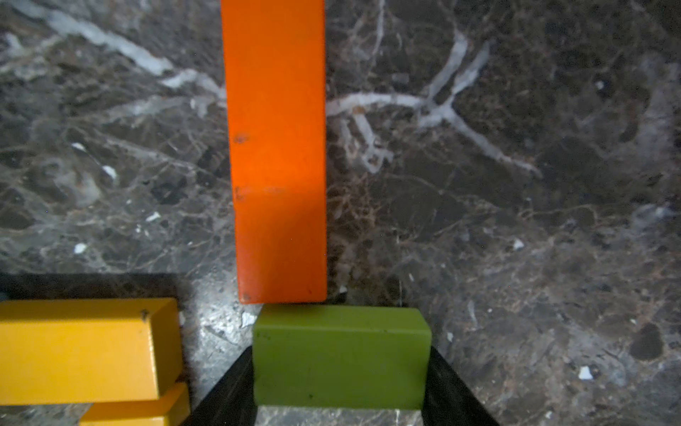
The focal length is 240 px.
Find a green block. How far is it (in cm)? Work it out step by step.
Location: (332, 355)
Edge pixels: (253, 353), (428, 360)
Span in pixels = √((428 - 253)² + (360 - 353)²) = 175 px
Physical span ≈ 6.0 cm
Depth = focal length · physical span / span in pixels = 240 · 6.0 / 175 = 8.2 cm
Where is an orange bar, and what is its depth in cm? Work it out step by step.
Location: (273, 31)
Edge pixels: (230, 151), (324, 150)
Span in pixels = √((324 - 230)² + (151 - 150)²) = 94 px
Physical span ≈ 2.9 cm
Depth = focal length · physical span / span in pixels = 240 · 2.9 / 94 = 7.4 cm
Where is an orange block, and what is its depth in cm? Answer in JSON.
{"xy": [166, 411], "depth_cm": 8.5}
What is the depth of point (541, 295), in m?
0.101
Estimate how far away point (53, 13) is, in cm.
7.7
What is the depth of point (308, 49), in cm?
7.0
